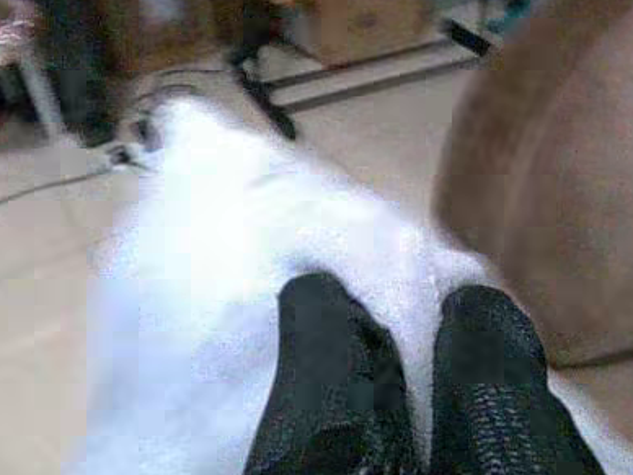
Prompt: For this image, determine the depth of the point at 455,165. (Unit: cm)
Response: 49.5 cm.

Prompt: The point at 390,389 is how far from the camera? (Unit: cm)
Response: 6.9 cm.

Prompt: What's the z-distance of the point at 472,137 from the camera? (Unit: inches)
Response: 19.0 in.

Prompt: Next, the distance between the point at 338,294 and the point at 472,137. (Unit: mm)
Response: 422 mm.

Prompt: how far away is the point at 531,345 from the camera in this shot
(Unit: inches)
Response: 3.0 in.

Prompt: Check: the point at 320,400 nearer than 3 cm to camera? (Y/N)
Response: N.

